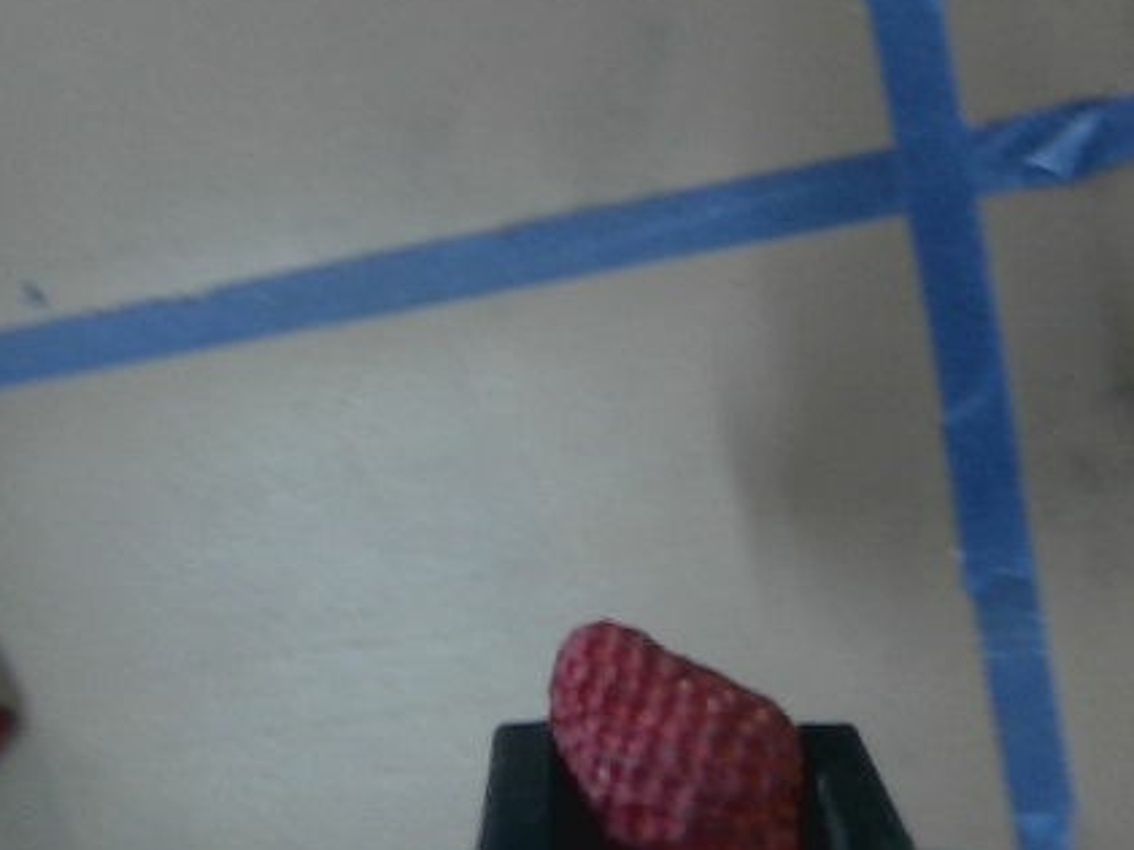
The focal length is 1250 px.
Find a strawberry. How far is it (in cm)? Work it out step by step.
Location: (681, 759)
Endpoints: (584, 801), (800, 801)
Span in pixels = 800 - 584 = 216 px
Real span ~ 2.4 cm
Depth = focal length * real span / span in pixels = 1250 * 2.4 / 216 = 13.9 cm
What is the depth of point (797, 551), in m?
0.196
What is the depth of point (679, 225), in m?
0.189
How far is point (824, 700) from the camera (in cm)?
20.1
